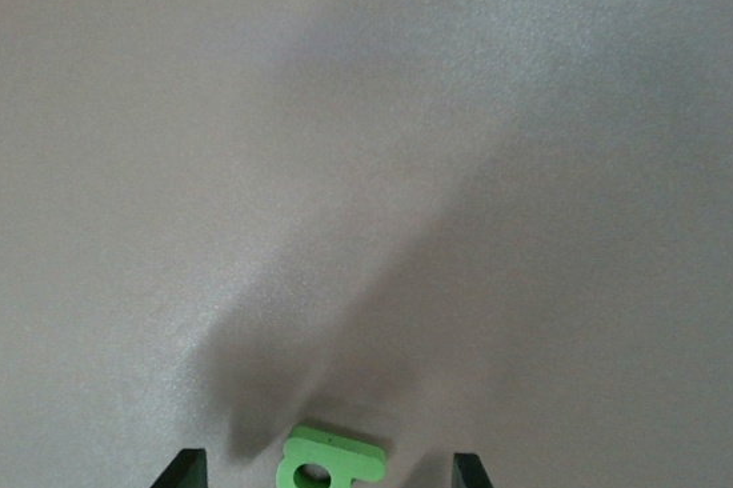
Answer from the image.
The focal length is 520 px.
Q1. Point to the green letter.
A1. (327, 467)

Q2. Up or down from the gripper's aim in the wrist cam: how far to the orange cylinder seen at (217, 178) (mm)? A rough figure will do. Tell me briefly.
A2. No orange cylinder in view, so I can't say.

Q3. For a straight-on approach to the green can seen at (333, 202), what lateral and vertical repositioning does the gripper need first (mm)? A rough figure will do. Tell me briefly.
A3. No green can in view, so I can't say.

